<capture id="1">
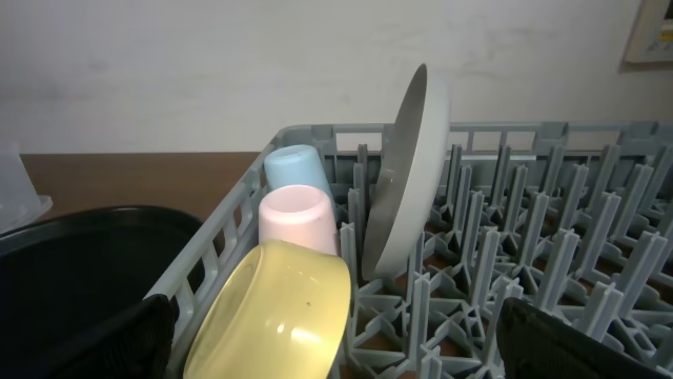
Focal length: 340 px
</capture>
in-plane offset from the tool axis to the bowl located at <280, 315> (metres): 0.03 left and 0.05 down
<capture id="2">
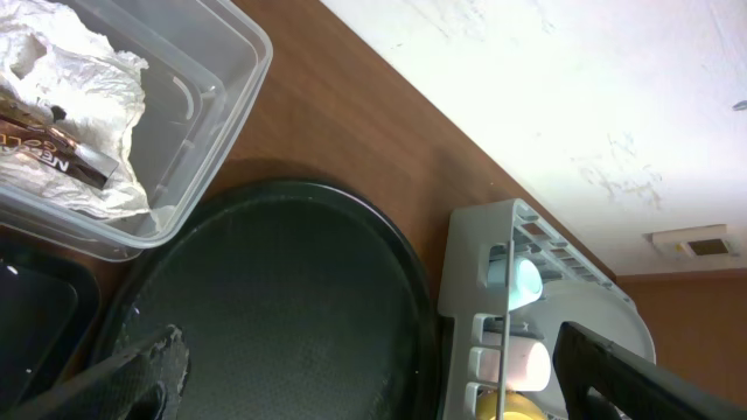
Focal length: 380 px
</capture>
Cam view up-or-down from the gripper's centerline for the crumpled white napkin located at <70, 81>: up
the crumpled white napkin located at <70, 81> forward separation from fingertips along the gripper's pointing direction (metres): 0.19
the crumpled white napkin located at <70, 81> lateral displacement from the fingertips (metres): 0.20 left
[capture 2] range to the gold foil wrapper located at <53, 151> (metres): 0.25
